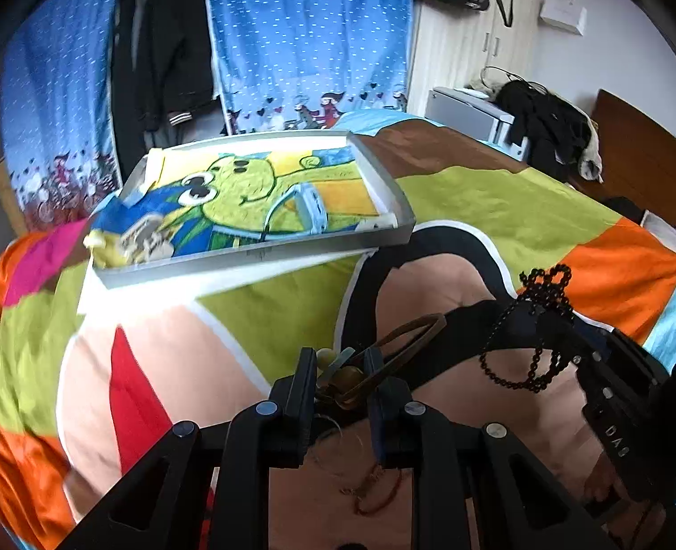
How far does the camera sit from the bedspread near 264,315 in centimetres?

About 24.4 cm.

